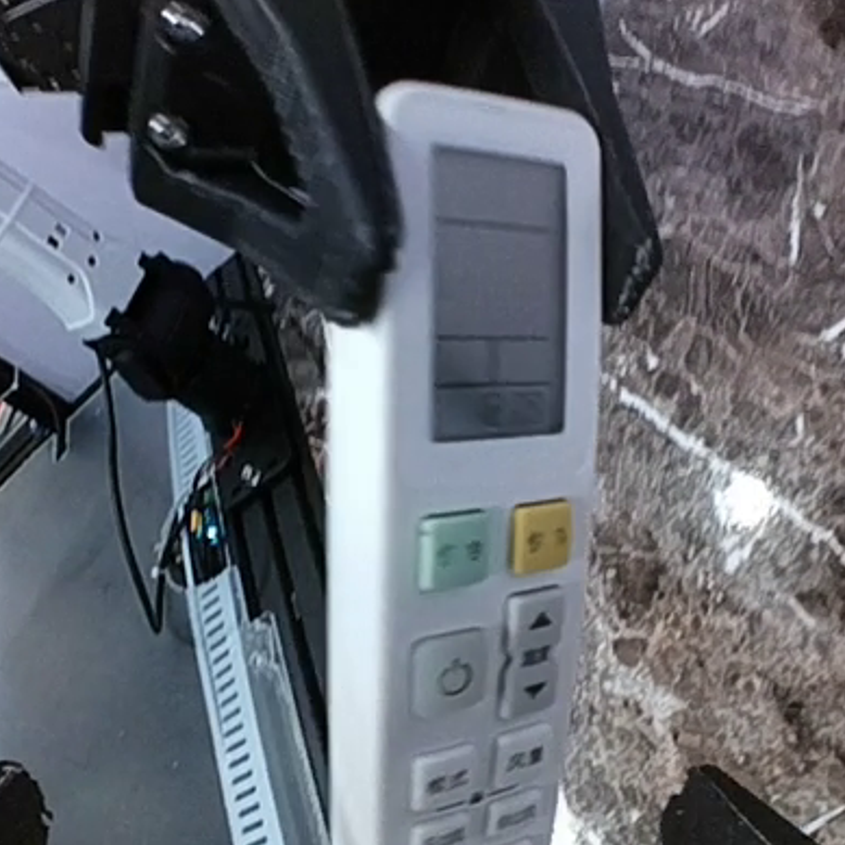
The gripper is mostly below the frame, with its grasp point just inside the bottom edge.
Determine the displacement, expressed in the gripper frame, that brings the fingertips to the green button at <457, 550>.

Move the gripper 1.3cm to the right, 3.4cm up and 1.7cm forward.

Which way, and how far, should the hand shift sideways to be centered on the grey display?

1.7cm to the right, roughly.

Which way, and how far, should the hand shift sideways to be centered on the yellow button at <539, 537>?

2.5cm to the right, roughly.

